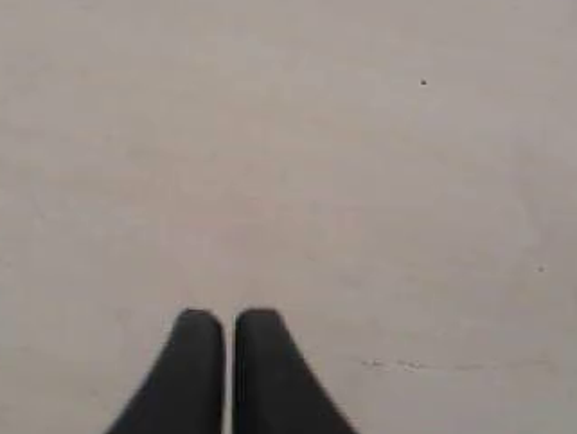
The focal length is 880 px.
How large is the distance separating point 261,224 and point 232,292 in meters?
0.046

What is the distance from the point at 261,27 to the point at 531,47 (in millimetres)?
183

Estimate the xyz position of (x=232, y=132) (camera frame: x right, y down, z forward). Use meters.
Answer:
(-0.028, -0.043, 0.450)

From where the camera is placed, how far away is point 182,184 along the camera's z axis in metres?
0.411

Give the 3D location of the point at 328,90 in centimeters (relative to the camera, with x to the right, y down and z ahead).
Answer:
(2.2, -7.1, 49.8)

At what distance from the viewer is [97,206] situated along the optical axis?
0.388m

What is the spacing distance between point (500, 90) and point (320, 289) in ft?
0.730

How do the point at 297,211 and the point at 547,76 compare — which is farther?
the point at 547,76

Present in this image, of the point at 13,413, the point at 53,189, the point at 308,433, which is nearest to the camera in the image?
the point at 308,433

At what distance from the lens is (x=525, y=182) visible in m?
0.468

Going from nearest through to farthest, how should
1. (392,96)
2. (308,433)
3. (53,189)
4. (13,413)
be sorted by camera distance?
1. (308,433)
2. (13,413)
3. (53,189)
4. (392,96)

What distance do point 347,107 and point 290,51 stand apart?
0.060 metres

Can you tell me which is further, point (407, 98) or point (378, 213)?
point (407, 98)

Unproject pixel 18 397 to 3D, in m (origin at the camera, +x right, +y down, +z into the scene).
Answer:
(-0.093, 0.061, 0.308)

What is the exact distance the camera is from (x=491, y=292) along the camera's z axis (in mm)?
398

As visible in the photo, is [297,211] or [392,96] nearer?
[297,211]

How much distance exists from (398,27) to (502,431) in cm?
30.8

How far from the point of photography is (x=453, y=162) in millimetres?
468

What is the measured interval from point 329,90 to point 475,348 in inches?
7.29

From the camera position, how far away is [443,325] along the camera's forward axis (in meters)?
0.376

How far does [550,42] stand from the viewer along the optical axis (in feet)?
1.973

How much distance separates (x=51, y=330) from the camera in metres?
0.331

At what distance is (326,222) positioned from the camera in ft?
1.348
